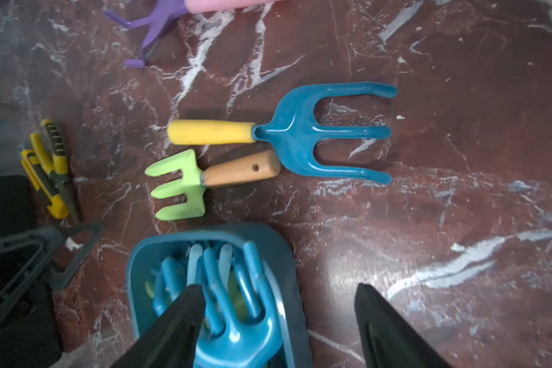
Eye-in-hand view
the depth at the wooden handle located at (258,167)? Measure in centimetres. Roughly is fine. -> It's about 19 centimetres away.
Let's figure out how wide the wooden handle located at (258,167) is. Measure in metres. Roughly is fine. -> roughly 0.02 metres
